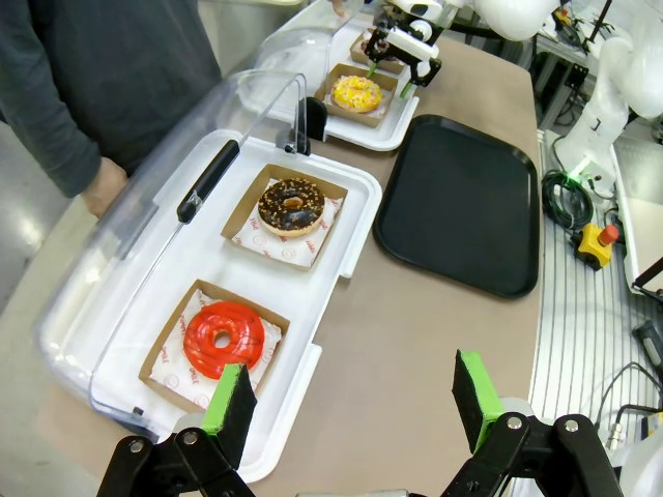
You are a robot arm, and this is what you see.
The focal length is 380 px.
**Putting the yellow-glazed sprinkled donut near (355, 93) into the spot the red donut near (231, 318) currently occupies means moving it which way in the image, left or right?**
left

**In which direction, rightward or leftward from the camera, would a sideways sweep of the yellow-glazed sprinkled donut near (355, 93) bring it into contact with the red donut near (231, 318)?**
leftward

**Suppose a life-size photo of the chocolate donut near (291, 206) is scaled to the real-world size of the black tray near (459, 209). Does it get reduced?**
no

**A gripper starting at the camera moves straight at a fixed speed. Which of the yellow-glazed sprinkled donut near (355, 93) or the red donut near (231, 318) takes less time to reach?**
the red donut

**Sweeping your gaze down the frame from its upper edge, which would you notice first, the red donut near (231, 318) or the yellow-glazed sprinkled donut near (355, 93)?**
the yellow-glazed sprinkled donut

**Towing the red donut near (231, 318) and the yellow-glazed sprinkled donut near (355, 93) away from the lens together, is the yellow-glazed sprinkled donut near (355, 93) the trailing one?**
no

